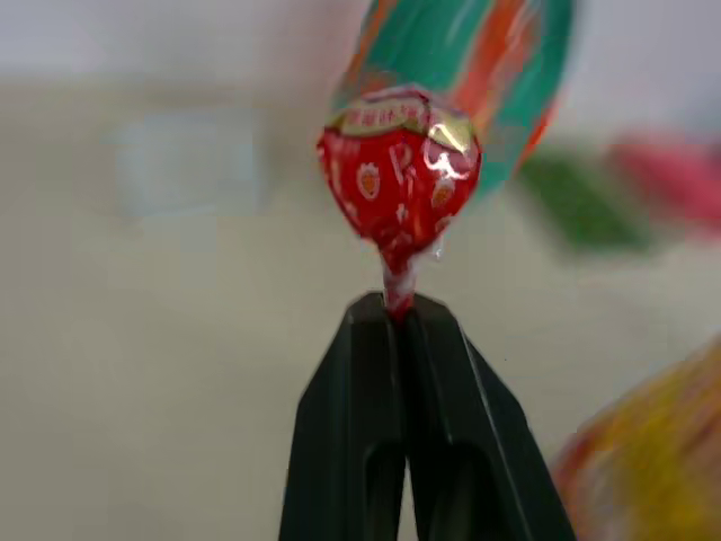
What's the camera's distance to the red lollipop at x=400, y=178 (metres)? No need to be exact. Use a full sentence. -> The camera sees the red lollipop at x=400, y=178 at a depth of 0.07 m.
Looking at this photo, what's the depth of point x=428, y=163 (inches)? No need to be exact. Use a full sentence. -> Along the camera's viewing axis, point x=428, y=163 is 3 in out.
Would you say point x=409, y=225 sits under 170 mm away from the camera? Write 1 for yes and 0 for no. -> 1
